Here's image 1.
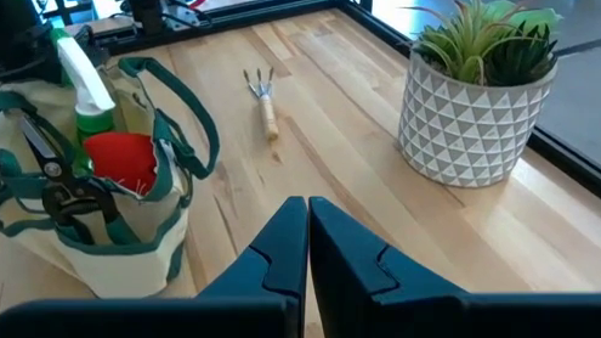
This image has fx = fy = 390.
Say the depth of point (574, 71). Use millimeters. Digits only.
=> 2153
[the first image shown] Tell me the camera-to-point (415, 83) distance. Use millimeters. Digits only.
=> 393
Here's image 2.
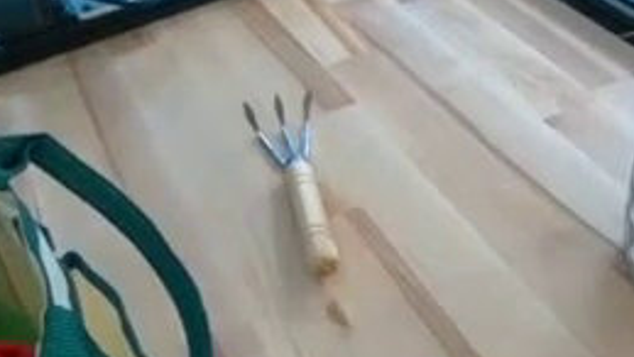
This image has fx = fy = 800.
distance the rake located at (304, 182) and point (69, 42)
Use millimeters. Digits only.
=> 292
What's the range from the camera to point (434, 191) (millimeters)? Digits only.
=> 465
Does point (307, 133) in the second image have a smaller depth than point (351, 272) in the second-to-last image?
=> No
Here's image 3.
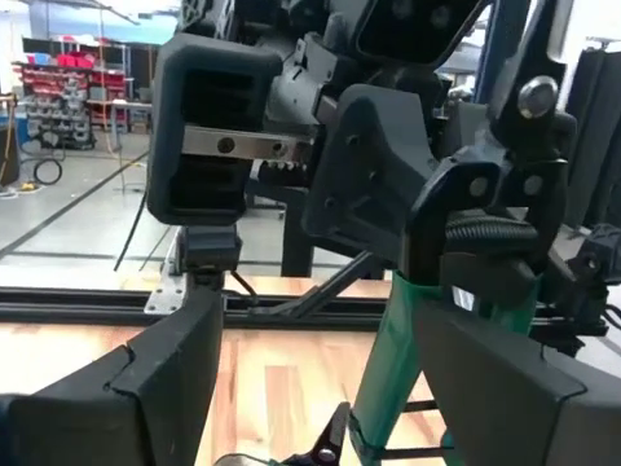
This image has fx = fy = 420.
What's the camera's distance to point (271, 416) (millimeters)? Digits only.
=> 454
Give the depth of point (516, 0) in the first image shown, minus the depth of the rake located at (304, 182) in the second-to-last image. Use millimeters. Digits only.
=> 2329
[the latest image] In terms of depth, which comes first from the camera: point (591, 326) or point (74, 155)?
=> point (591, 326)
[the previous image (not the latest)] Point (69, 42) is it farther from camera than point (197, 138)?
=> Yes
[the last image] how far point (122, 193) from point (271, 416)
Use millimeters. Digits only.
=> 4641
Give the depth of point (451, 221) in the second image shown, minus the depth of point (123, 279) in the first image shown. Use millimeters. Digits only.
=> 157
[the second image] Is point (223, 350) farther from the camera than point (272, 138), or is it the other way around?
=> point (272, 138)
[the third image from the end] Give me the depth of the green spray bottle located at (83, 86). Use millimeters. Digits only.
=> 313
